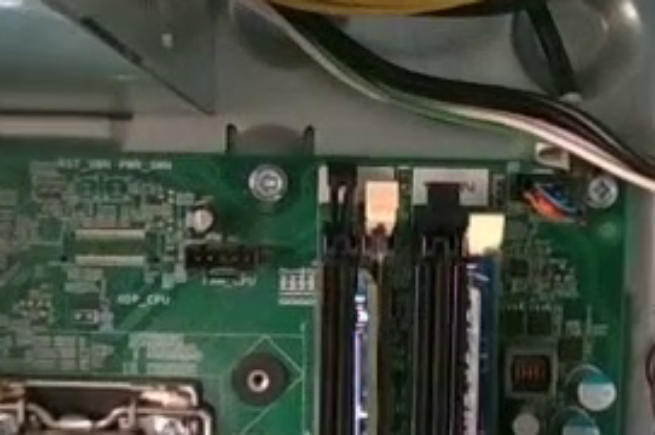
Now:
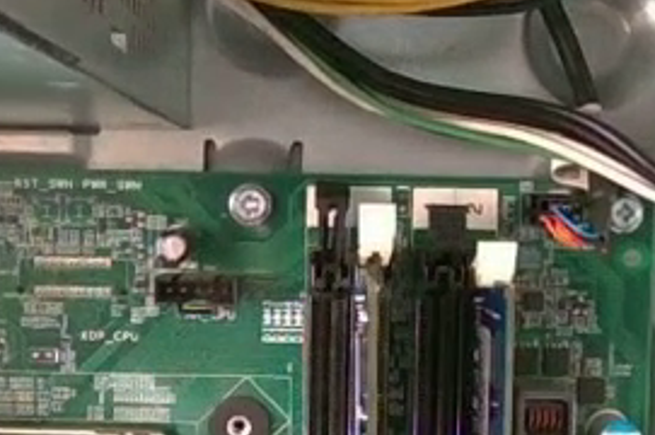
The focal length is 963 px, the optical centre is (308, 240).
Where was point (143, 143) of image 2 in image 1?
[172, 128]
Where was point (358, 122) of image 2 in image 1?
[363, 108]
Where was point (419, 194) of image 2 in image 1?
[418, 173]
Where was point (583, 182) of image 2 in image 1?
[564, 163]
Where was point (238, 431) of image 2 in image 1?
[257, 384]
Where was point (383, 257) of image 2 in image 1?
[386, 228]
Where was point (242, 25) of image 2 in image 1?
[261, 22]
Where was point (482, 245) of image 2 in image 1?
[473, 218]
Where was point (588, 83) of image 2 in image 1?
[569, 75]
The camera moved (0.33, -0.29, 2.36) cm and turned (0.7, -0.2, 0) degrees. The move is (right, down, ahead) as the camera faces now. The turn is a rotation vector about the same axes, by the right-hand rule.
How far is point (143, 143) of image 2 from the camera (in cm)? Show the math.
In image 1: (172, 128)
Lens distortion: small
Corrected for the turn = (172, 128) rotated by (-0.7, 0.2, 0) degrees = (176, 140)
Disparity in x = 176 - 143 = 33 px
Pixels from centre = 176 - 308 = -132 px
Depth = (focal length * move right - pixels from centre * move ahead) / disparity = (963 * 0.33 - (-132) * 2.36) / 33 = (317.79 - (-311.52)) / 33 = 629.31 / 33 = 19.1 cm
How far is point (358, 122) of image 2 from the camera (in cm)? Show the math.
In image 1: (363, 108)
Lens distortion: small
Corrected for the turn = (363, 108) rotated by (-0.7, 0.2, 0) degrees = (366, 120)
Disparity in x = 366 - 358 = 8 px, too small to triangulate
Depth ~ 19.3 cm
